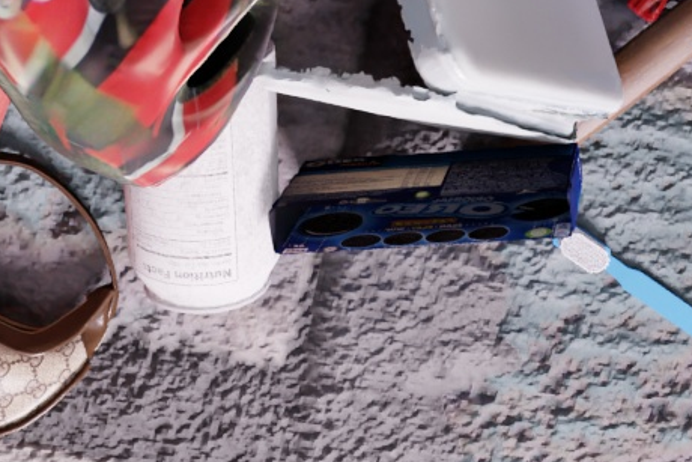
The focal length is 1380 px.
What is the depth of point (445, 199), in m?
0.69
